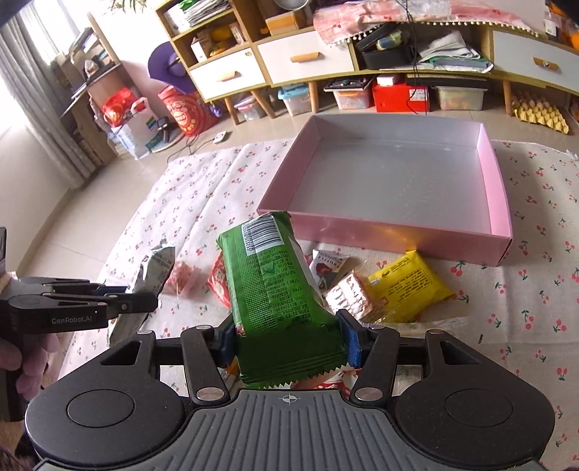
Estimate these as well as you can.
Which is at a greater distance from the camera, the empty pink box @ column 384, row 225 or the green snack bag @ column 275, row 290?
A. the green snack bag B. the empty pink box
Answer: B
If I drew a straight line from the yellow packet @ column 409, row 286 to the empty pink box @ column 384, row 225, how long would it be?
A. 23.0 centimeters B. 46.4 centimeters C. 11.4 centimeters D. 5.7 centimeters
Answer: D
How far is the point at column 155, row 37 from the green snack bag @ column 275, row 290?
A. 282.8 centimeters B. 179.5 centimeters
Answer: B
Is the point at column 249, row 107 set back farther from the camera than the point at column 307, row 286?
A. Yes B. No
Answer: A
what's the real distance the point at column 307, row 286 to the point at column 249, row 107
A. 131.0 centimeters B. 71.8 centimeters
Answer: A
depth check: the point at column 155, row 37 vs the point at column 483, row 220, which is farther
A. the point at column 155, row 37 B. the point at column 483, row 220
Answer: A
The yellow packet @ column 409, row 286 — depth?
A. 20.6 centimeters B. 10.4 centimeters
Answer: A
